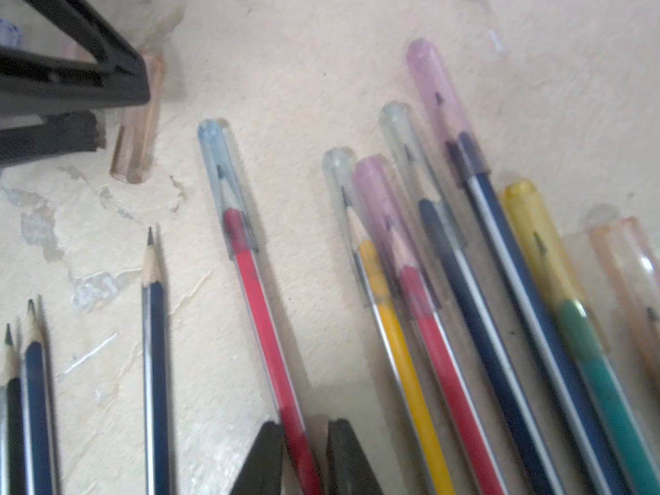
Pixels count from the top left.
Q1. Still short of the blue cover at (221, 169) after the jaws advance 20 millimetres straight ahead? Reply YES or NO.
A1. YES

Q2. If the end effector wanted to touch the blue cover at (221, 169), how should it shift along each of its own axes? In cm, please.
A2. The hand-frame displacement from the fingertips to the blue cover at (221, 169) is 3.1 centimetres to the left, 6.1 centimetres up and 5.6 centimetres forward.

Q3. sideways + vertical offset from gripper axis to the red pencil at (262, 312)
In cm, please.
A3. To center the red pencil at (262, 312) on the tool axis, the gripper moves 1.4 centimetres to the left and 2.6 centimetres up.

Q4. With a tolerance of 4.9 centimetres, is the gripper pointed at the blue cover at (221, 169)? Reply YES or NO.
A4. NO

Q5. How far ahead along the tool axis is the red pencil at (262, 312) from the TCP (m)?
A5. About 0.025 metres, forward only.

